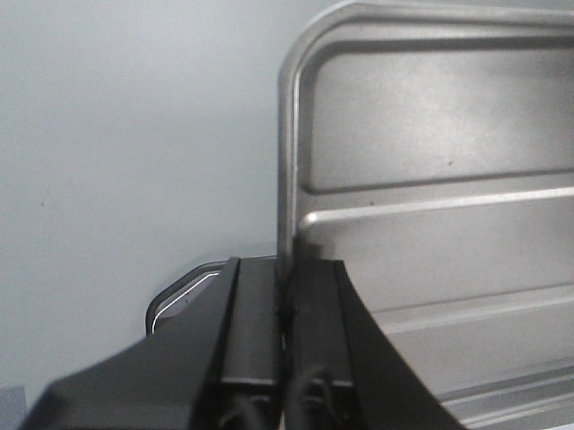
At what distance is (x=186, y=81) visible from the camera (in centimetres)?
92.1

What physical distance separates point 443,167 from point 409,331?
68mm

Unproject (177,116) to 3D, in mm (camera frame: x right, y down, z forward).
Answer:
(-207, -163, 934)

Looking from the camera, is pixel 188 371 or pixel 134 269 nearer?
pixel 188 371

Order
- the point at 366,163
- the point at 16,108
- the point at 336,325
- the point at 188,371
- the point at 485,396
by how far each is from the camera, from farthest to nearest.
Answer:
the point at 16,108, the point at 485,396, the point at 366,163, the point at 336,325, the point at 188,371

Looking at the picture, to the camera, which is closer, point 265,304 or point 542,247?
point 265,304

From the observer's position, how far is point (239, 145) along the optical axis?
3.367 feet

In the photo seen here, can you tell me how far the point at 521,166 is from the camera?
0.15m

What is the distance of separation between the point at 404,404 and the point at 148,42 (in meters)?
0.93

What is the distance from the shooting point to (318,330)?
0.294 feet

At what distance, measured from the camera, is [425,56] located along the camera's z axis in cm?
13.1

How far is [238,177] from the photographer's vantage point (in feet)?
3.39

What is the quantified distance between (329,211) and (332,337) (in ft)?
0.19

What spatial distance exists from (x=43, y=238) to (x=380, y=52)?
92.6 centimetres

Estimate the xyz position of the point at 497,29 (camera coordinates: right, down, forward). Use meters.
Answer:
(0.065, -0.049, 0.132)

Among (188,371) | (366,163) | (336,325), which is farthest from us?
(366,163)

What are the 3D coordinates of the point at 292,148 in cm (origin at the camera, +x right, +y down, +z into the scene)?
(0.5, -1.3, 11.9)

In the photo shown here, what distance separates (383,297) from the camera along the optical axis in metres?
0.16

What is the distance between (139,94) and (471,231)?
0.85 m

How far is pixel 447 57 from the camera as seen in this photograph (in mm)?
133

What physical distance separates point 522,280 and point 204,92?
2.802 feet

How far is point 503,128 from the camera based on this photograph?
0.14m

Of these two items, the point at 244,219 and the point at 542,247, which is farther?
the point at 244,219
